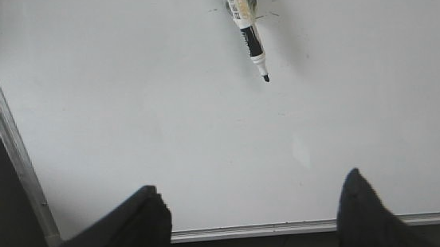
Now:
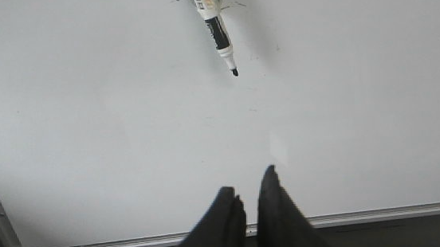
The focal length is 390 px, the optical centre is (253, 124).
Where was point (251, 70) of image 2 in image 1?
[281, 76]
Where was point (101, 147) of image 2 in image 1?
[138, 145]
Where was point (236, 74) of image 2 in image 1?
[267, 80]
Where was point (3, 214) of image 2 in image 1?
[45, 204]
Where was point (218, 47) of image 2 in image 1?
[251, 54]
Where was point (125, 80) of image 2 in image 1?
[163, 83]
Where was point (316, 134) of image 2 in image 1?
[341, 139]
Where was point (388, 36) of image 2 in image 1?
[416, 46]
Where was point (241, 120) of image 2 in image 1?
[269, 124]
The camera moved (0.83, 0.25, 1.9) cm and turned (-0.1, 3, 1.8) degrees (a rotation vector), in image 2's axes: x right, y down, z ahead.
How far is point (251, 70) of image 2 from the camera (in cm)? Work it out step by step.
Match in image 1: (281, 76)
Lens distortion: small
With the camera's turn undone = (281, 76) rotated by (0.1, -3, -1.8) degrees = (259, 75)
Shift in x = 259 - 251 = 8 px, too small to triangulate
Estimated depth: about 39.1 cm
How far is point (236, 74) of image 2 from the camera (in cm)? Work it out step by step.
Match in image 1: (267, 80)
Lens distortion: small
With the camera's turn undone = (267, 80) rotated by (0.1, -3, -1.8) degrees = (245, 79)
Shift in x = 245 - 236 = 9 px, too small to triangulate
Estimated depth: about 36.5 cm
